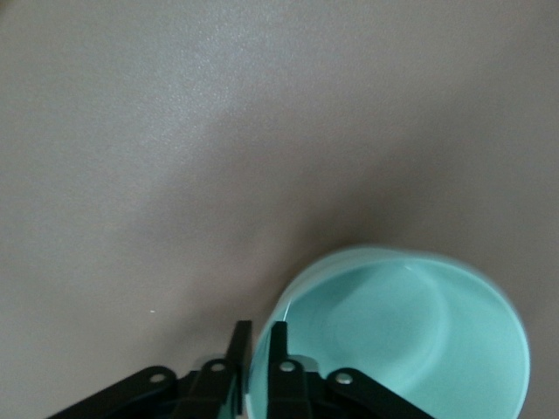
**Question:** Answer this for the image: the bowl at [410, 331] closer to the camera than the point at [269, 152]?
**Answer:** nope

**Question:** Check whether the distance from the camera to the point at [389, 343] is below 40 cm.
**Answer:** yep

**Question:** closer to camera: the point at [86, 394] or the point at [431, 18]? Reply in plain English.
**Answer:** The point at [431, 18] is nearer.

